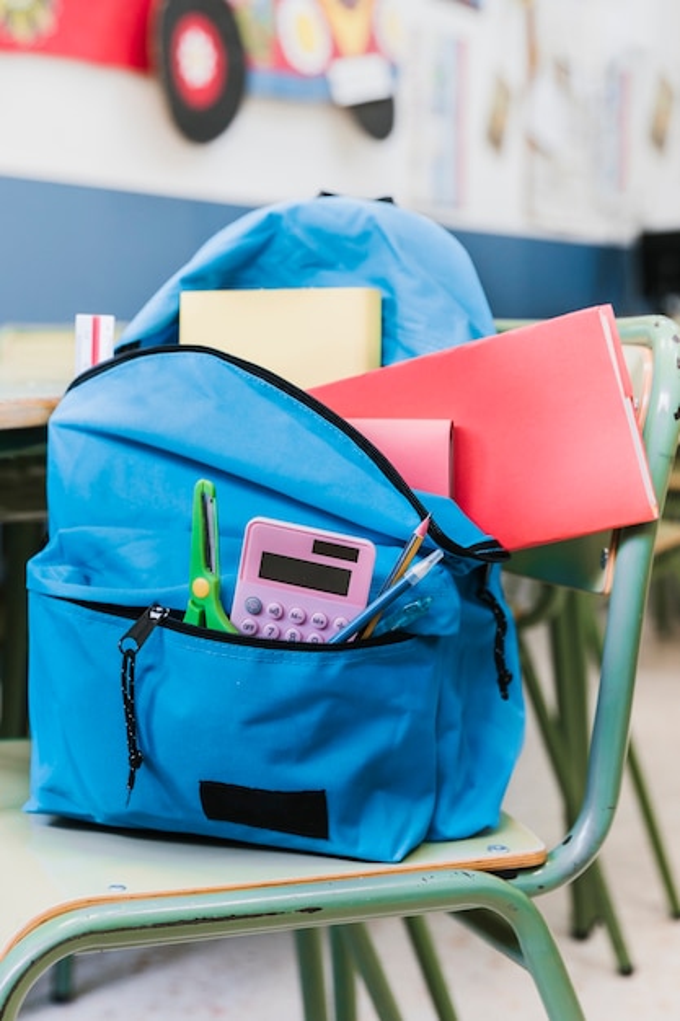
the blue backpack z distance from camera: 1.10 m.
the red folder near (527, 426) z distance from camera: 1.20 m.
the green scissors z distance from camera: 1.12 m.
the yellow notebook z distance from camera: 1.32 m.
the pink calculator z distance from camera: 1.11 m.
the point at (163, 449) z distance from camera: 1.16 m.
